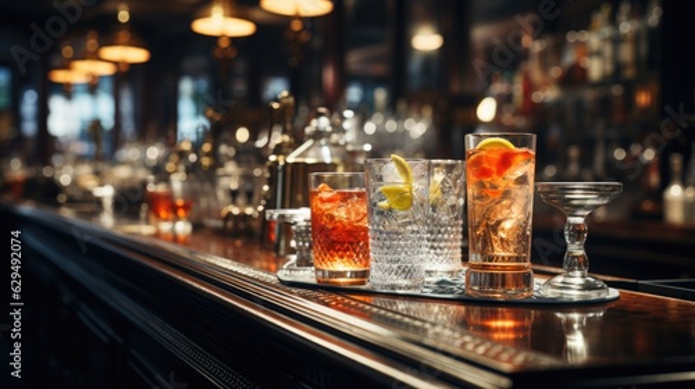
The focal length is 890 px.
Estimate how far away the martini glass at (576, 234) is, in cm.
132.5
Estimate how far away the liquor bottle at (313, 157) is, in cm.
218.6
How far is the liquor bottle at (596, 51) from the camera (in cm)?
486.7
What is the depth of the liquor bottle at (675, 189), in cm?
410.9
